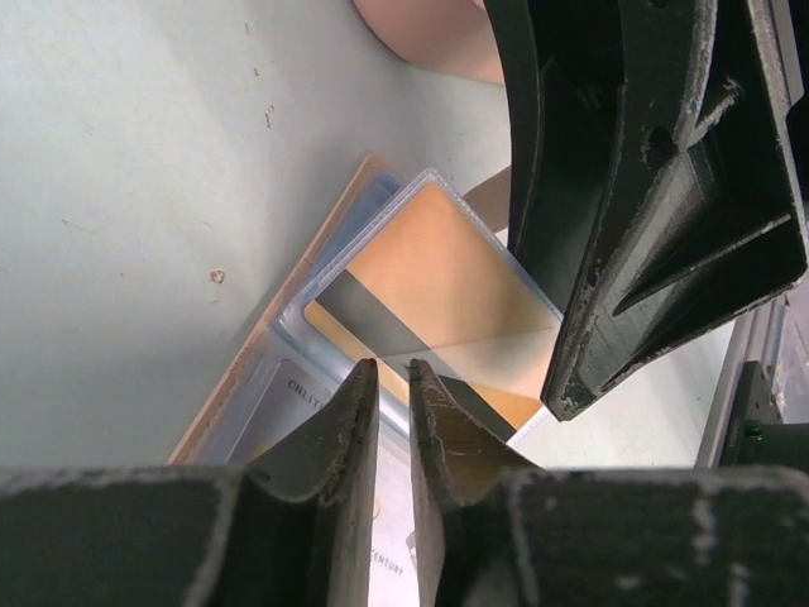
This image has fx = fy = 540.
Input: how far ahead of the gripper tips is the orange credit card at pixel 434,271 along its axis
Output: 27 mm
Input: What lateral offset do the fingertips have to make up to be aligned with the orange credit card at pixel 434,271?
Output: right 12 mm
